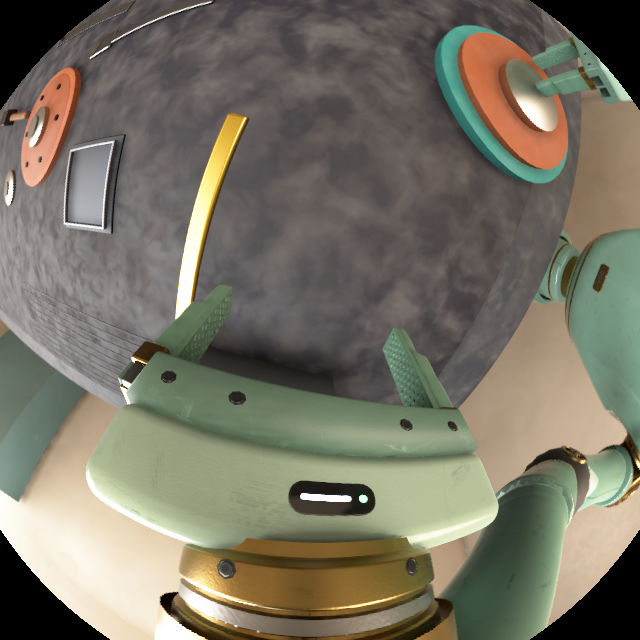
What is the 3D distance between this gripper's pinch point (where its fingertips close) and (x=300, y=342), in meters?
0.148

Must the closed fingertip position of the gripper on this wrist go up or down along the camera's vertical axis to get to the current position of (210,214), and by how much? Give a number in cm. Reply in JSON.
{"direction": "up", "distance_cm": 8.1}

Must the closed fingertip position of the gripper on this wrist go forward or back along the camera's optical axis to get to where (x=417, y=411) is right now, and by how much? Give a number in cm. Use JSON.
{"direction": "back", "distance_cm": 8.4}

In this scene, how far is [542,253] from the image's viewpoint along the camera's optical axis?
0.778ft

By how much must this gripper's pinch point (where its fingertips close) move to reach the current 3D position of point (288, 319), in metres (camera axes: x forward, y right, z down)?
(0.127, -0.034, -0.001)

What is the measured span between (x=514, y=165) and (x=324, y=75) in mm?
236

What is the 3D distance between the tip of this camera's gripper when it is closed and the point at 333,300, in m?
0.119

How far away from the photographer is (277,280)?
25.5cm

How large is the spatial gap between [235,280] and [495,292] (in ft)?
1.186

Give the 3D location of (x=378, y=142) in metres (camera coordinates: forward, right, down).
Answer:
(0.180, 0.059, -0.180)

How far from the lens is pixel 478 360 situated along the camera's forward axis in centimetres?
33.7

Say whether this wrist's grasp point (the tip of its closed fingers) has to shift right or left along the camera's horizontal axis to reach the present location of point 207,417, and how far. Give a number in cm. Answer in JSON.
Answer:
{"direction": "left", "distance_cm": 2.2}

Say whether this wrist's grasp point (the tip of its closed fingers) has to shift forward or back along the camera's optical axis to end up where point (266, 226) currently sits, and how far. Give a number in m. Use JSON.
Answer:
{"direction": "forward", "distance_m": 0.072}

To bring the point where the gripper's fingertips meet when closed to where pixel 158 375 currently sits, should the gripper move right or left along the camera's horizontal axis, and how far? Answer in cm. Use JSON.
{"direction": "left", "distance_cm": 4.0}

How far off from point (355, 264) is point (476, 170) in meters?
0.193

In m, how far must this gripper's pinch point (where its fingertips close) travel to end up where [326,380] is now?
0.181

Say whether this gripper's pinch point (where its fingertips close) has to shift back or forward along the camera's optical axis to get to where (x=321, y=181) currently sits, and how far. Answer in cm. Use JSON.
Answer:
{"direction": "forward", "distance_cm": 5.0}

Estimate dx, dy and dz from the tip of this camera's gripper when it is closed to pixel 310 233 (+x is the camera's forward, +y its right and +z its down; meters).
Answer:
(0.077, -0.005, -0.091)

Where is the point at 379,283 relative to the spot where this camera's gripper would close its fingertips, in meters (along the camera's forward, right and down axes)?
(0.105, 0.073, -0.042)

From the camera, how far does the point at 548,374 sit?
2.779 feet
